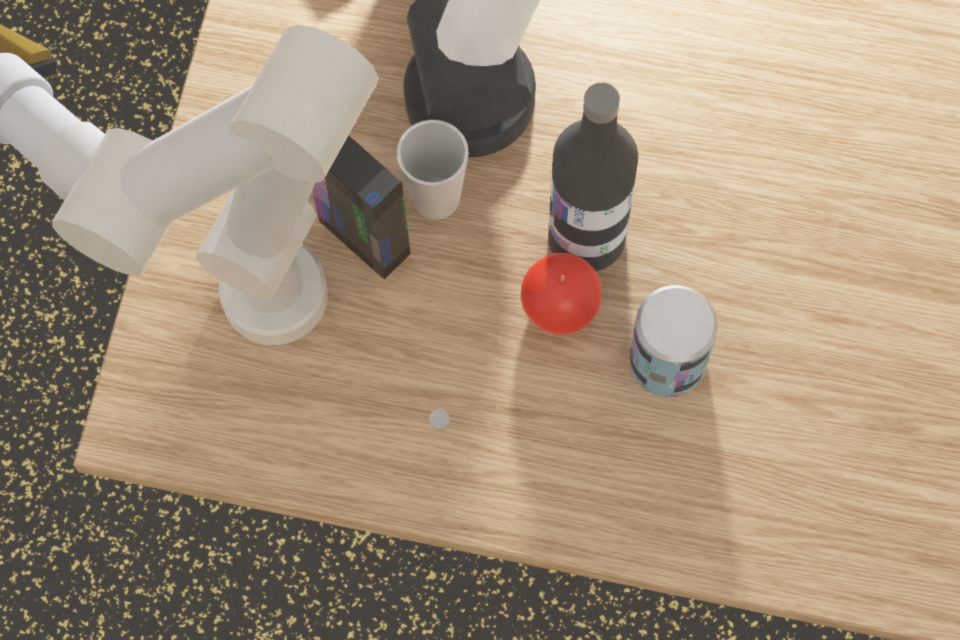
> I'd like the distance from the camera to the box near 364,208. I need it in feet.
Close to 5.7 feet.
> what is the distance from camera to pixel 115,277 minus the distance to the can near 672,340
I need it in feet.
Roughly 3.3 feet farther from the camera.
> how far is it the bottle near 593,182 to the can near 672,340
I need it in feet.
~0.5 feet
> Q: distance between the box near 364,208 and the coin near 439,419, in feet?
That's roughly 0.7 feet.
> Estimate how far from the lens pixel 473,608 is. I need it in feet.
Roughly 8.5 feet from the viewpoint.
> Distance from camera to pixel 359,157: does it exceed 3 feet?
Yes
